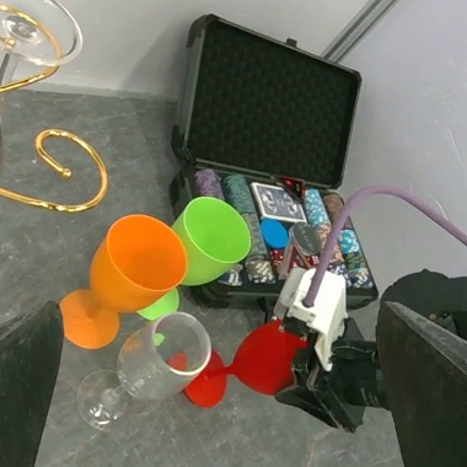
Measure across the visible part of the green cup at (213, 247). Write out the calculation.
Real size: about 9.0 cm
Edge pixels: (205, 197), (219, 276)
Size in the image = sqrt((219 - 205)^2 + (276 - 197)^2) = 80 px
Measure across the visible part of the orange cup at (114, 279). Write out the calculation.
Real size: about 6.6 cm
Edge pixels: (93, 258), (143, 307)
Size in the image = sqrt((143 - 93)^2 + (307 - 258)^2) = 70 px
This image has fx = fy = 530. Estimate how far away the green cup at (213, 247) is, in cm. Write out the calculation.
Distance = focal length * real size / size in the image = 530 * 9.0 / 80 = 59.6 cm
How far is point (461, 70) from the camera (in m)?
0.843
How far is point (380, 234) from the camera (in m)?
0.985
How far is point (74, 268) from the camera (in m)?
0.644
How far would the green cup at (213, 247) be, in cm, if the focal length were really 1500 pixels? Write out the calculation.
Distance = focal length * real size / size in the image = 1500 * 9.0 / 80 = 168.8 cm
